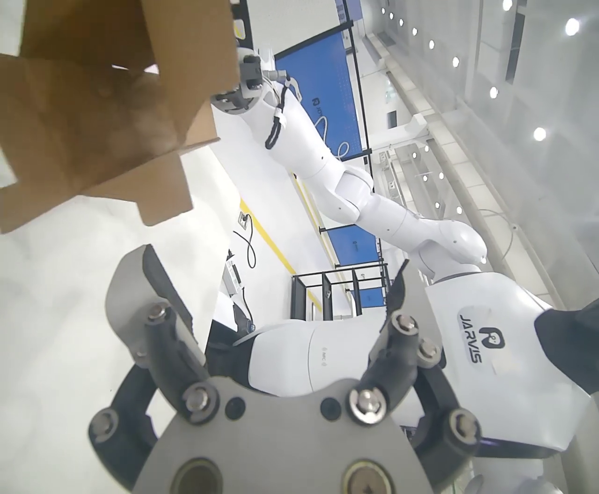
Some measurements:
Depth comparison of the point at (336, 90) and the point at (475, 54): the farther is the point at (475, 54).
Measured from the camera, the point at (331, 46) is 7.3 ft away.
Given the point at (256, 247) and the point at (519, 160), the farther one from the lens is the point at (519, 160).
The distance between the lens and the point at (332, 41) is 7.2 ft.
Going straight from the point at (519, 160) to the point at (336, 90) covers 10.9 ft.
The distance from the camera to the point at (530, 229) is 11.2 ft.
